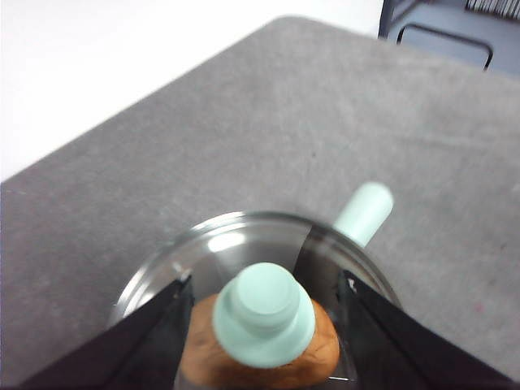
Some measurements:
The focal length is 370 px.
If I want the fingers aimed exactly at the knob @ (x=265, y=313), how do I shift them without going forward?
0.1 inches left / 1.4 inches down
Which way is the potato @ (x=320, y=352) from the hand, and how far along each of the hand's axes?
1.1 inches right / 2.9 inches down / 1.8 inches forward
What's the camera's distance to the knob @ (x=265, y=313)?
6.4 inches
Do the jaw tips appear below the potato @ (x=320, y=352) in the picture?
no
